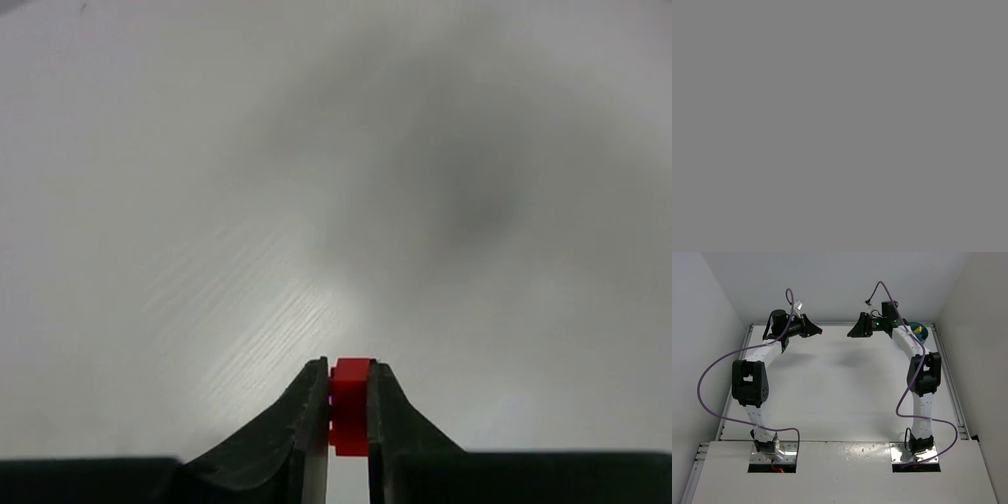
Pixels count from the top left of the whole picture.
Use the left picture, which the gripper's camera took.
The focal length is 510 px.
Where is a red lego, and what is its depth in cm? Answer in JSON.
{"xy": [350, 413], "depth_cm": 13.1}
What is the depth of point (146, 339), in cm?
26.6
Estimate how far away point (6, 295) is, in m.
0.25
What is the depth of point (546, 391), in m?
0.35
